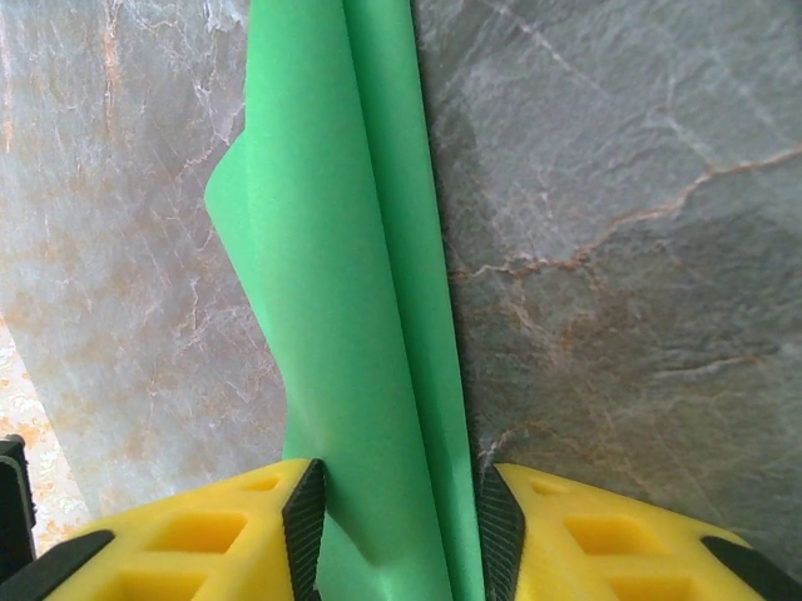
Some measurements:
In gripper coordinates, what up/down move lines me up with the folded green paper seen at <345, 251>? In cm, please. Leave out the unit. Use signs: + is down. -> -4.4
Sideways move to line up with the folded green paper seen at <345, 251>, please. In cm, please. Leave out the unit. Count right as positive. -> -1.0
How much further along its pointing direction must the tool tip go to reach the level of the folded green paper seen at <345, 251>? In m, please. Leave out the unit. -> 0.007
